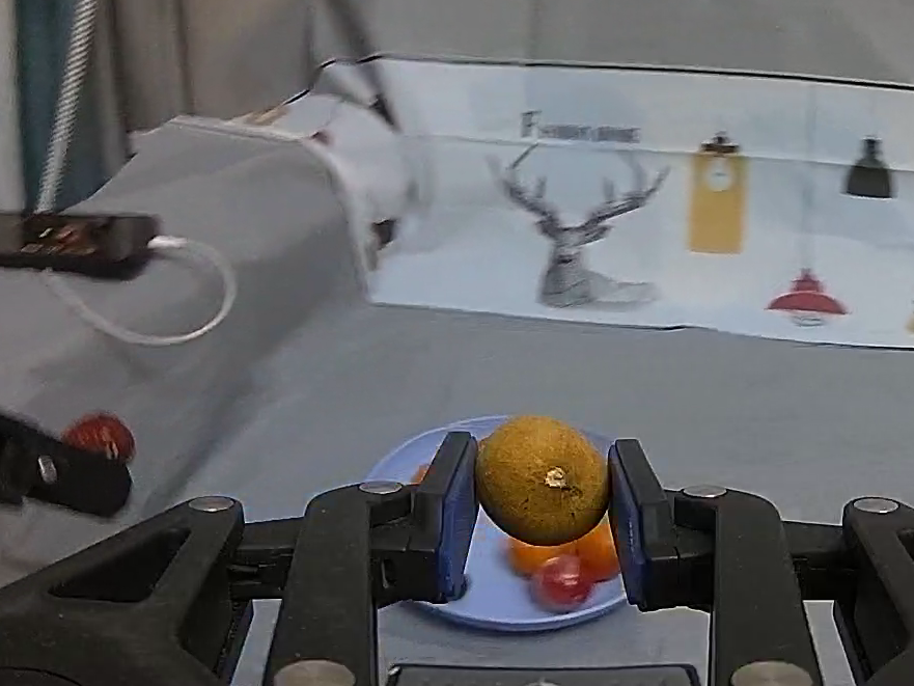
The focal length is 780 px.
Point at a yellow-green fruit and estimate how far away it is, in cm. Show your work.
Position in the image: (543, 478)
Edge pixels: (541, 417), (541, 545)
Span in pixels = 545 - 417 = 128 px
Real span: about 2.2 cm
Distance = focal length * real span / span in pixels = 780 * 2.2 / 128 = 13.4 cm
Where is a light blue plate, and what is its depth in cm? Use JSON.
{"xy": [497, 601], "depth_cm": 41.5}
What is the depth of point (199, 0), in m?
1.132
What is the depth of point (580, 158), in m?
0.839
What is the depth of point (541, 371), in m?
0.660
